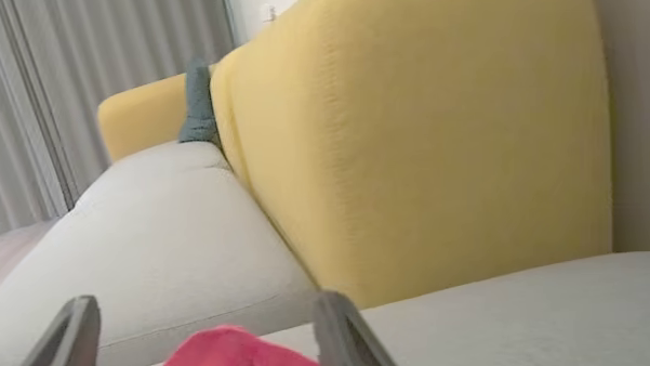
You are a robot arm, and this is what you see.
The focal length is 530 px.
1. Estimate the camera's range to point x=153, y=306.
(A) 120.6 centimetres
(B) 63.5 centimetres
(B) 63.5 centimetres
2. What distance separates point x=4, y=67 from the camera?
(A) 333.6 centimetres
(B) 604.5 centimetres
(A) 333.6 centimetres
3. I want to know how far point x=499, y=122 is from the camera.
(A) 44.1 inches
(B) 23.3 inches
(B) 23.3 inches
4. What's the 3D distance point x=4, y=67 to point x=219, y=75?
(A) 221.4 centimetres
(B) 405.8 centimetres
(A) 221.4 centimetres
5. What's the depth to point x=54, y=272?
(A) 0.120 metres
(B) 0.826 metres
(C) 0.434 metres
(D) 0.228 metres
(B) 0.826 metres
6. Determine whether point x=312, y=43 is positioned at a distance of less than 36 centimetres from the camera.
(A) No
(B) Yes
(A) No
